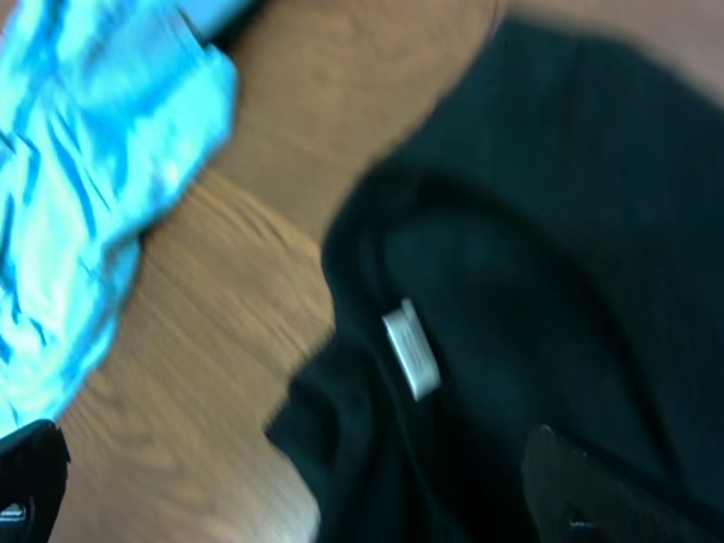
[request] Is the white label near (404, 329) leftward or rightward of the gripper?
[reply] right
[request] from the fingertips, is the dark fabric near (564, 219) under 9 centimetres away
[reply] No.
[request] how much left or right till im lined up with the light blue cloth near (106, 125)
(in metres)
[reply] 0.136 to the left
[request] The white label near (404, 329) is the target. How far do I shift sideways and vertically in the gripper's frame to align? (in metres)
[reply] 0.053 to the right, 0.055 down
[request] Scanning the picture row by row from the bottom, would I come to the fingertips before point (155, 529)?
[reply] No.
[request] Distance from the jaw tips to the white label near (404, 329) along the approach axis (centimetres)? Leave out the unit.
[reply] 13.4
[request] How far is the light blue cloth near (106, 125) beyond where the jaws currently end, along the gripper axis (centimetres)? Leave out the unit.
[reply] 28.6
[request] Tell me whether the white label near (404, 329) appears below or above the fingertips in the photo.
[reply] Above.
